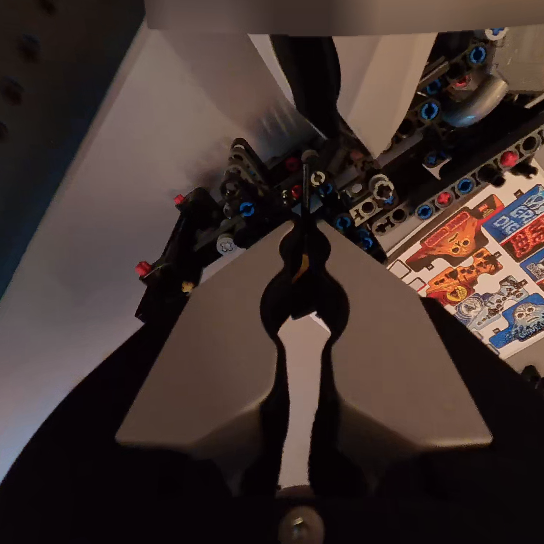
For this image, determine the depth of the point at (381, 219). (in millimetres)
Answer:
142mm
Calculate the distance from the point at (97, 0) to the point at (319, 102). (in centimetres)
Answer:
10.8cm
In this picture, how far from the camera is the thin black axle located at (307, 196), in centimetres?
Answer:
13.5cm
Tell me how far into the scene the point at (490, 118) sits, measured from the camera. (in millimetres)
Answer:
134mm
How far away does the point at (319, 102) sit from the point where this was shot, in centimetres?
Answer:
11.2cm
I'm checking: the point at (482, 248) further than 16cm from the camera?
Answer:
yes
